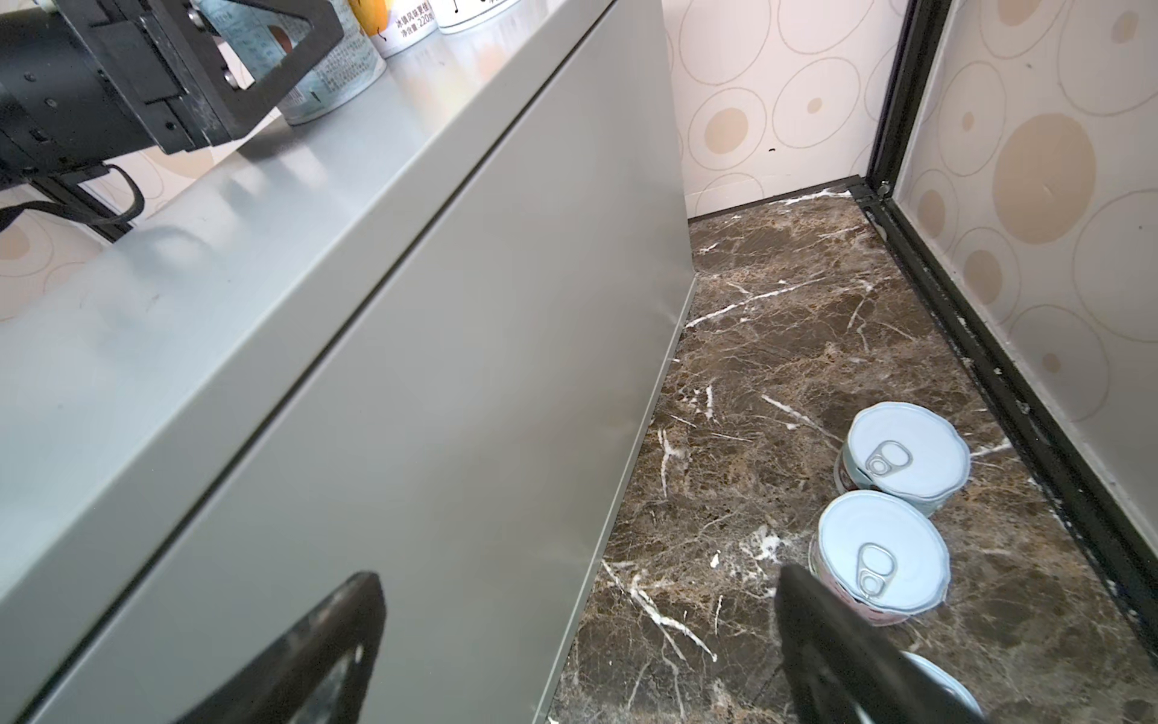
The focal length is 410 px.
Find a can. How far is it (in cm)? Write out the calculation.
Position in the image: (902, 456)
Opposite edges: (894, 495), (918, 406)
Size in the image = √((918 - 894)² + (495 - 406)²) = 92 px
Actual size ≈ 7.3 cm
Distance from the camera = focal length × actual size / size in the image = 410 × 7.3 / 92 = 32.5 cm
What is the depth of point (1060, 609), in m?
0.28
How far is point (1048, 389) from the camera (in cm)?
39.0
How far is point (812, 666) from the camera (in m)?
0.08
